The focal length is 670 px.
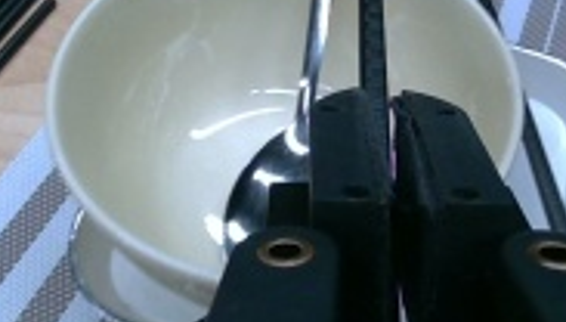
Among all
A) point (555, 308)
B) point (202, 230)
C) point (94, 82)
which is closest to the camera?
point (555, 308)

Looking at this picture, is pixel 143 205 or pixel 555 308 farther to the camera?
pixel 143 205

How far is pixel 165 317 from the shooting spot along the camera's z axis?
205 mm

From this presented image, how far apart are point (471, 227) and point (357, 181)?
15 millimetres

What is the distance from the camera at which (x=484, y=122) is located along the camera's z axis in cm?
17.9

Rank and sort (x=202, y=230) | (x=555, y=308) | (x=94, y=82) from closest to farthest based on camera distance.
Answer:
1. (x=555, y=308)
2. (x=94, y=82)
3. (x=202, y=230)

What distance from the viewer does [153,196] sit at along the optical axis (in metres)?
0.20

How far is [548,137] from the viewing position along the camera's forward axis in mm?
245

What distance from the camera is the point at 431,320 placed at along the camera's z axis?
79 mm

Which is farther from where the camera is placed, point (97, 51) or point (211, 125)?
point (211, 125)

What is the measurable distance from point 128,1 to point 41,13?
4.01 inches

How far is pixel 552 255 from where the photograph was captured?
0.235ft

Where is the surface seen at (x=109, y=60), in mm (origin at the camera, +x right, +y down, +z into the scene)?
(-48, -28, 191)

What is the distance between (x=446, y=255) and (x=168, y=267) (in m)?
0.08

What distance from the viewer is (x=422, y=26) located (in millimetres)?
205

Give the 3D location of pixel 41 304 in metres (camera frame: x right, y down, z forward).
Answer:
(-0.072, 0.043, 0.210)

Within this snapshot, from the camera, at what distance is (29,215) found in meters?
0.23

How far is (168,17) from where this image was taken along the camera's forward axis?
0.669 ft

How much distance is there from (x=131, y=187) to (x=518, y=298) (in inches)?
5.60

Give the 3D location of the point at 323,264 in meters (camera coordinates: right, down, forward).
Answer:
(0.004, 0.011, 0.070)

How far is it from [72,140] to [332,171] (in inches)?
4.01

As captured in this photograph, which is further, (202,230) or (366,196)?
(202,230)

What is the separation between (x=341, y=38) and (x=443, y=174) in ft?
0.49
